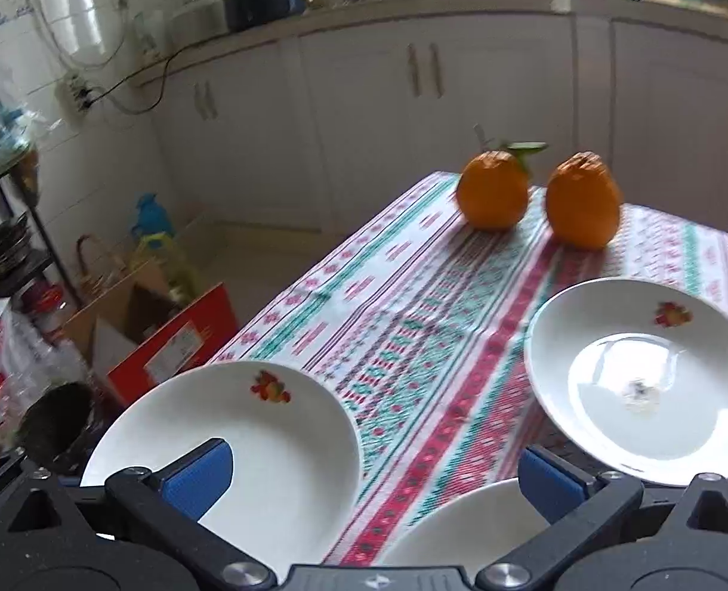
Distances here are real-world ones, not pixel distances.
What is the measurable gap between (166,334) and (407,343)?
24.38 inches

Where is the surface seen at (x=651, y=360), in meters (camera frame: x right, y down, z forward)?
(0.212, 0.043, 0.276)

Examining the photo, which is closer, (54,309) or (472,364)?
(472,364)

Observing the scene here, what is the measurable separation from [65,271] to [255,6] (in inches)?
39.95

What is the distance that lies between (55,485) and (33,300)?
1.549 metres

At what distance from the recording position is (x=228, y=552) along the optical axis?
0.195ft

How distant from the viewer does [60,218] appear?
4.641ft

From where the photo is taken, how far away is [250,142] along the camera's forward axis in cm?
147.8

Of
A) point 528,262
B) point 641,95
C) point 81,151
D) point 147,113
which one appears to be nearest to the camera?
point 528,262

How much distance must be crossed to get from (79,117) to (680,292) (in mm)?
1871

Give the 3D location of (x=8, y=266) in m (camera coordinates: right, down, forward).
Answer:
(-1.159, -0.131, 1.109)

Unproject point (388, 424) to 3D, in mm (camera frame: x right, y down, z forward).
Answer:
(16, 82, 276)

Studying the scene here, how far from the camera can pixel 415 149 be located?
3.898ft

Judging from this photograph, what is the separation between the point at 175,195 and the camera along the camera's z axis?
6.014ft

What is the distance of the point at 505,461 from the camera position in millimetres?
237

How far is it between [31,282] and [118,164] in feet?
1.955

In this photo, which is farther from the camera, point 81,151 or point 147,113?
point 147,113

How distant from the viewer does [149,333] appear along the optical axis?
1062mm

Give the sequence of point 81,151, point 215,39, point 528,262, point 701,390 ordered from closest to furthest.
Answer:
point 701,390 < point 528,262 < point 215,39 < point 81,151

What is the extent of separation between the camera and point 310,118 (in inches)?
50.98

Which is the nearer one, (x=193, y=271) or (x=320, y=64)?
(x=320, y=64)

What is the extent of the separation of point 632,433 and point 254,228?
164.8 cm

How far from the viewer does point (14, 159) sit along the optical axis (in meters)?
0.878
